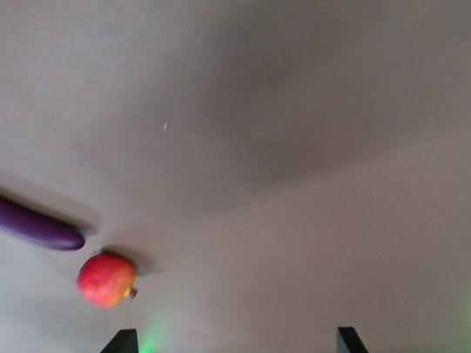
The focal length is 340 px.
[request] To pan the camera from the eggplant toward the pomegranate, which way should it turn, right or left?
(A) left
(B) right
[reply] B
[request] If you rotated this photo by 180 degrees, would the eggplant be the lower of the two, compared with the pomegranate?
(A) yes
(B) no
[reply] A
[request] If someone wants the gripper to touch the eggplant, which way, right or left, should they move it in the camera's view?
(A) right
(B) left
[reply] B
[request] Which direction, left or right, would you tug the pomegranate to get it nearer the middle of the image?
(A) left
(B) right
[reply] B
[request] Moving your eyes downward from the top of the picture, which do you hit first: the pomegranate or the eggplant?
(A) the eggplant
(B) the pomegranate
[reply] A
